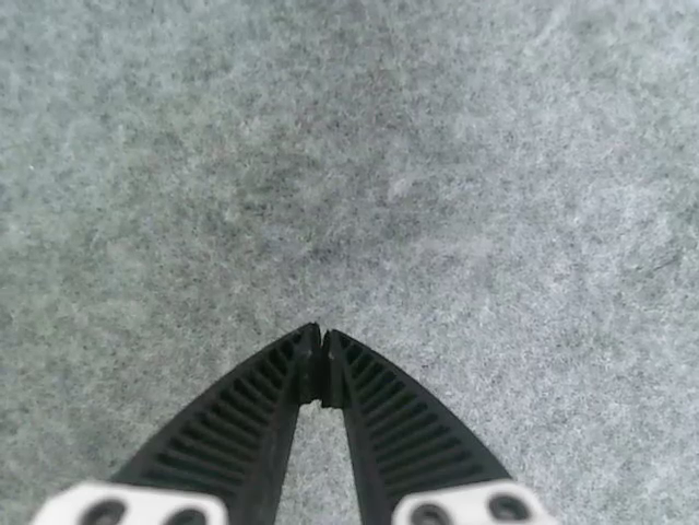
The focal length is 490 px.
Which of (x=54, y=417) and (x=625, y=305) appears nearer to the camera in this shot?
(x=54, y=417)

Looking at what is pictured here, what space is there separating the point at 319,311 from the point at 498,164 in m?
0.074

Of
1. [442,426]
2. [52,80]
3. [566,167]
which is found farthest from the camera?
[566,167]

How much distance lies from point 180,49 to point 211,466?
0.380ft

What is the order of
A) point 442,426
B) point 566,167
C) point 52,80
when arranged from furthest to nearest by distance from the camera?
point 566,167 > point 52,80 > point 442,426

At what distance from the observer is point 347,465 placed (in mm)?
162

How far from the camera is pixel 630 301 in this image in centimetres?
17.1

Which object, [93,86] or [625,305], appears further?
[625,305]

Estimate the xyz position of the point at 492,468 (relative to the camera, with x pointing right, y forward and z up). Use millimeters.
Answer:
(25, 83, -35)

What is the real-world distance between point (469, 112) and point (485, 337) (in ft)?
0.241

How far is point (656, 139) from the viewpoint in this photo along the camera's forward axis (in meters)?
0.167

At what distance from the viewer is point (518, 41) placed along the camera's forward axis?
15.8 centimetres

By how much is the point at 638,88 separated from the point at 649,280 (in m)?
0.065

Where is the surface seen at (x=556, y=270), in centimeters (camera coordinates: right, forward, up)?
(7.1, 16.6, -0.4)

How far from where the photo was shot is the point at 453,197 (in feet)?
0.523

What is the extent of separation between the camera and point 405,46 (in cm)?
15.3

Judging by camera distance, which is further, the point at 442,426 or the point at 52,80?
the point at 52,80

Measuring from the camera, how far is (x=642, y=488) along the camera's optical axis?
6.99 inches

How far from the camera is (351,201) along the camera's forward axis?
155 mm

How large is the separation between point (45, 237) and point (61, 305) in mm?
20

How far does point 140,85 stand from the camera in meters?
0.144

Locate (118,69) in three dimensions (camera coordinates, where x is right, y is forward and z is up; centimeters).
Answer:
(-6.5, 14.3, 5.4)

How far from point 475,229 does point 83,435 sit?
0.450ft
